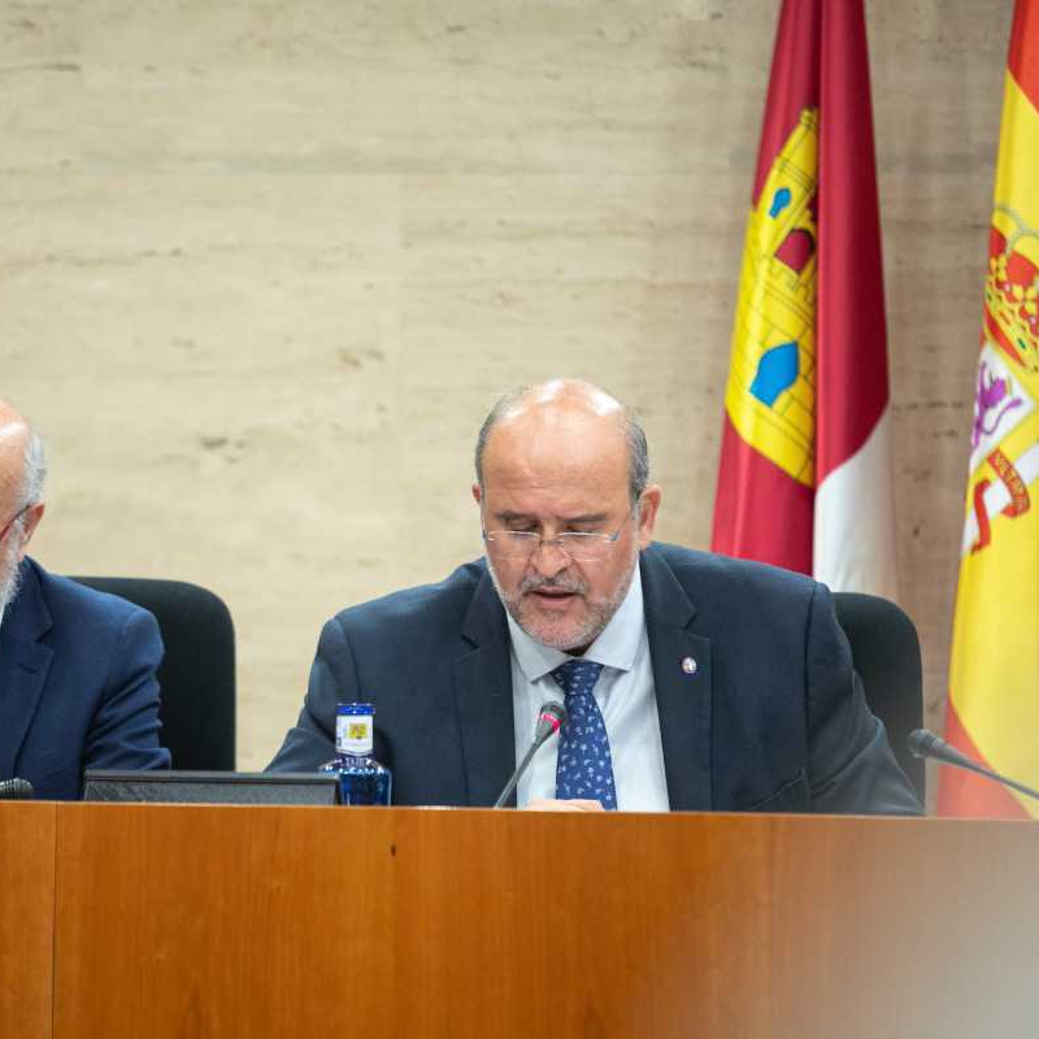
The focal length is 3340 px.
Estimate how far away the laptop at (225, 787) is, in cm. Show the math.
Opposite edges: (84, 787), (337, 790)
Actual size across the line of sight ≈ 29.3 cm
Apparent size = √((337 - 84)² + (790 - 787)²) = 253 px
Distance = focal length × actual size / apparent size = 3340 × 29.3 / 253 = 386.8 cm
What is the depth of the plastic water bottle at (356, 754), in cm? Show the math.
Opposite edges: (356, 702), (356, 805)
Actual size across the line of sight ≈ 14.6 cm
Apparent size = 805 - 702 = 103 px
Distance = focal length × actual size / apparent size = 3340 × 14.6 / 103 = 473.4 cm
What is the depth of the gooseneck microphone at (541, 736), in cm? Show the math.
Opposite edges: (556, 702), (506, 807)
Actual size across the line of sight ≈ 15.2 cm
Apparent size = √((556 - 506)² + (807 - 702)²) = 116 px
Distance = focal length × actual size / apparent size = 3340 × 15.2 / 116 = 437.7 cm
